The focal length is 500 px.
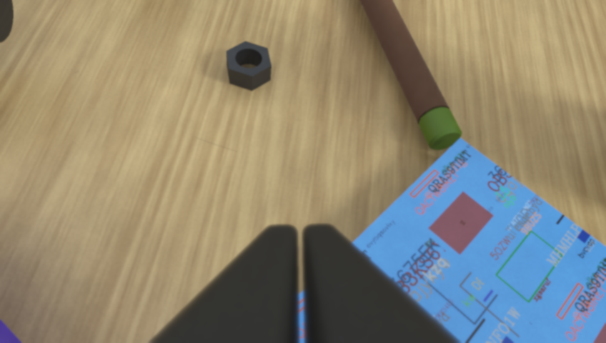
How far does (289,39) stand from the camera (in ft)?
0.682

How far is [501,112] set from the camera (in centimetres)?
19.8

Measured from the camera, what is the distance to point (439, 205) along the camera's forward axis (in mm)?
158

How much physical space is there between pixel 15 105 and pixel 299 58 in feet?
0.349

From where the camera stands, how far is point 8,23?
17.5 centimetres

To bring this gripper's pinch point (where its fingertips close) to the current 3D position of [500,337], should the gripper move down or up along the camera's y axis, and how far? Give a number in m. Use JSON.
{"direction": "down", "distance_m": 0.031}

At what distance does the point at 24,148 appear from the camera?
0.550ft

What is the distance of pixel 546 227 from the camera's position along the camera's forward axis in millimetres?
158

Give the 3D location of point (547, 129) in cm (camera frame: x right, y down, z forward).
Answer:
(9.6, -1.6, 19.6)

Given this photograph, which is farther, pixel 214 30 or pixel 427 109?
pixel 214 30

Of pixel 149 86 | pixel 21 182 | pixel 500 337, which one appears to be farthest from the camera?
pixel 149 86

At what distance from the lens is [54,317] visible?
140 millimetres

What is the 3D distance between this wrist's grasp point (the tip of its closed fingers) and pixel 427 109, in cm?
10.2

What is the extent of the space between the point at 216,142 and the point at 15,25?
97mm

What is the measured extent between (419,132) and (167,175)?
0.307 feet

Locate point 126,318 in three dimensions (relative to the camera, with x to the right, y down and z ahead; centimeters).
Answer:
(-5.0, 4.2, 14.2)

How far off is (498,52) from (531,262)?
0.343 feet

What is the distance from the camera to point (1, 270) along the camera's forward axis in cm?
14.5

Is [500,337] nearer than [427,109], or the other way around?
[500,337]

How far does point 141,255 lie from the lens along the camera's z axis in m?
0.152

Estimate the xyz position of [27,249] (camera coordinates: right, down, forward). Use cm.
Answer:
(-8.3, 2.3, 14.9)

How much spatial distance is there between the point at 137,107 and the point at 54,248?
2.28 inches

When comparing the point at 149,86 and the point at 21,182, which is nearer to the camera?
the point at 21,182

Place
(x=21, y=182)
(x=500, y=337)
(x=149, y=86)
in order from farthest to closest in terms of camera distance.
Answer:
(x=149, y=86) → (x=21, y=182) → (x=500, y=337)

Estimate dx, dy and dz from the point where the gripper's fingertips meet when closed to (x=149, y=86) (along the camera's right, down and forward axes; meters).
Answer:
(-0.057, -0.047, 0.090)

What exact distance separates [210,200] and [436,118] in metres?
0.085

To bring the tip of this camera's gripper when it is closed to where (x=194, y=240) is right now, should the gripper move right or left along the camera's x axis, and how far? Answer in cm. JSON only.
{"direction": "left", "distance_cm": 3.4}
